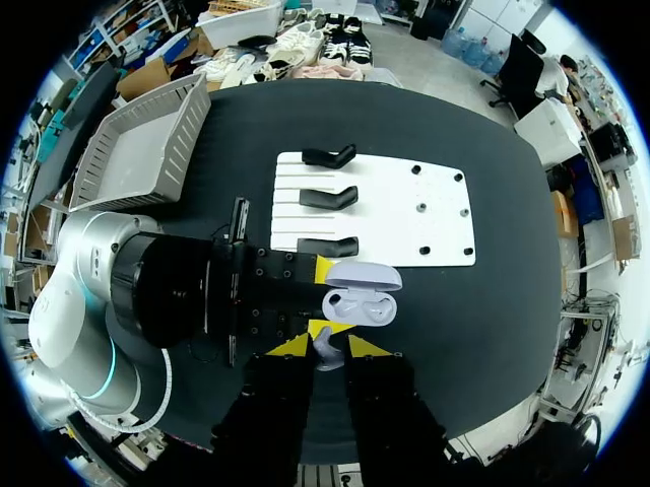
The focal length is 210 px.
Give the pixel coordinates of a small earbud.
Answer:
(325, 351)

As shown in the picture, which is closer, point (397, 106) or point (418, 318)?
point (418, 318)

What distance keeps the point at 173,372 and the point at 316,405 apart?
0.236 meters

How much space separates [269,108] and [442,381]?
0.539 m

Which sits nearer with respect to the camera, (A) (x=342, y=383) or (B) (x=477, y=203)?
(A) (x=342, y=383)

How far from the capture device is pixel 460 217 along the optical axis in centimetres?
28.3

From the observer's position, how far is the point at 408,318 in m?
0.271

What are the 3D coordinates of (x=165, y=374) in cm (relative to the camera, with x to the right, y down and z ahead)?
(-27.6, 20.2, 23.8)

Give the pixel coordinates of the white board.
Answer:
(406, 218)

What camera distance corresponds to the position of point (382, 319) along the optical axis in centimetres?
13.5

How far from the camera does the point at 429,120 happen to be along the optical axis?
31.1cm

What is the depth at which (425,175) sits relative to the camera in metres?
0.285

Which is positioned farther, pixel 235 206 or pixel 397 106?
pixel 397 106

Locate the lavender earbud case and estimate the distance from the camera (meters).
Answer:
[362,295], 0.138 meters

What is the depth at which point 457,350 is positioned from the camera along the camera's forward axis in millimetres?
270

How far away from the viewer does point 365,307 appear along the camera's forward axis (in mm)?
137

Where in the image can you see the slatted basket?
(143, 153)

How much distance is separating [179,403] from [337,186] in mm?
442

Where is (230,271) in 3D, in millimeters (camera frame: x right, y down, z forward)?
(-70, 12, 140)

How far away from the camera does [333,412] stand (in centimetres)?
25.1

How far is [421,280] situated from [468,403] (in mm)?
272
